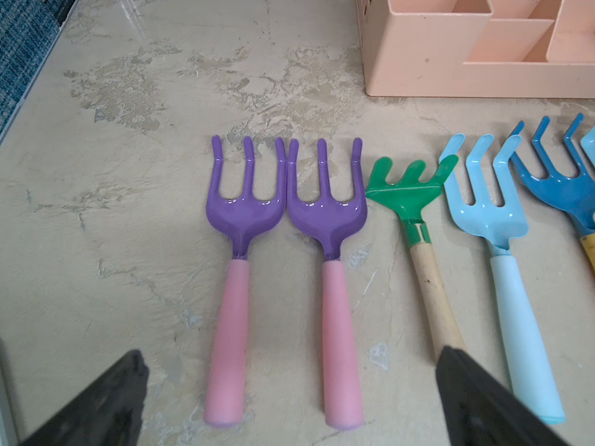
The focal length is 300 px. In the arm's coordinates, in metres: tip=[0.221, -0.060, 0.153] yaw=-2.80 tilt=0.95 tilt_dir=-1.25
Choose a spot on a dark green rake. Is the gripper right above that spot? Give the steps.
Dark green rake: pixel (409, 186)
Where the gripper would land: (294, 363)
Offset right in the image ≈ 0.106 m
Offset up in the image ≈ 0.133 m
Image right, in the arm's axes = (cos(yaw), sin(yaw)) = (cos(-2.80), sin(-2.80)) = (-0.942, -0.335)
Image up, in the arm's axes = (-sin(yaw), cos(yaw)) = (0.335, -0.942)
Move = offset right · image right + offset up · image up = 0.106 · (-0.942, -0.335) + 0.133 · (0.335, -0.942) = (-0.055, -0.161) m
New position = tip + move = (0.221, -0.060) + (-0.055, -0.161) = (0.166, -0.221) m
Length of the move = √((-0.055)² + (-0.161)²) = 0.170 m
Lined up (within 0.02 m)? 0.170 ≥ 0.02, so no
